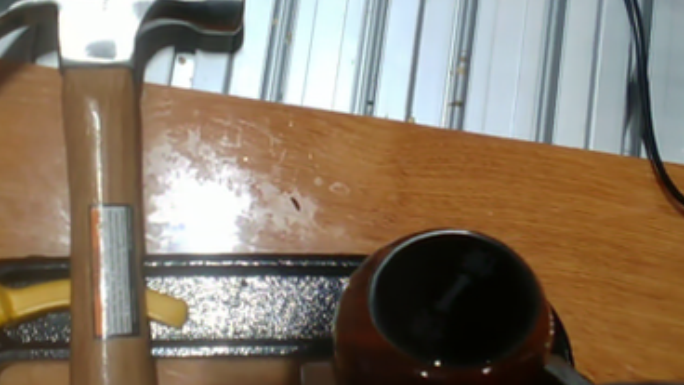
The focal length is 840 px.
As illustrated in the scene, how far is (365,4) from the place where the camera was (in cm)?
42.1

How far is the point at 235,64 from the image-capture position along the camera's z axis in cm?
40.6

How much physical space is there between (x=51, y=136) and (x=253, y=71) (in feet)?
0.331

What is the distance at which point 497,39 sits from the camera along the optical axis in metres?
0.428

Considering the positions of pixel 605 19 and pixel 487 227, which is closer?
pixel 487 227

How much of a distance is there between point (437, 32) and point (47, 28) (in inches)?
7.50

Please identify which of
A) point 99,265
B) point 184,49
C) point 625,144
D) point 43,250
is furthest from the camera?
point 625,144

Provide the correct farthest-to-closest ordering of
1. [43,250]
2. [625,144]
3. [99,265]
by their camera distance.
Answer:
[625,144] > [43,250] > [99,265]

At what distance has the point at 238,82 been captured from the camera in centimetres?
40.5

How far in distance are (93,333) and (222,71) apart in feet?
0.472

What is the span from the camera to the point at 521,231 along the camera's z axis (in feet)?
1.353

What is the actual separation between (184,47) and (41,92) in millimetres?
71

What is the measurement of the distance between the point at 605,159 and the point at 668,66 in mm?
62

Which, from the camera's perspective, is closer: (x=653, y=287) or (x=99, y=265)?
(x=99, y=265)

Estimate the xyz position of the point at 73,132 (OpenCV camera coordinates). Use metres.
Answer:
(-0.110, -0.024, 0.339)

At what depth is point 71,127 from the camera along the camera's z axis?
339 millimetres

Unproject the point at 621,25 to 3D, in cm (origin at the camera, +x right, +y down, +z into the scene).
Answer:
(14.2, -8.5, 43.9)

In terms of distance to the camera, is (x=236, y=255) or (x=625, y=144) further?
(x=625, y=144)

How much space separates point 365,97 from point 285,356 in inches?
5.15

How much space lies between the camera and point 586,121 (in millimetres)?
429

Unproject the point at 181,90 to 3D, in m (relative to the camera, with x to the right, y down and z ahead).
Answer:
(-0.077, -0.049, 0.396)

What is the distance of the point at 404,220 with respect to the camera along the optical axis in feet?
1.327

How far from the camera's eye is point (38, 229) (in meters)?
0.376
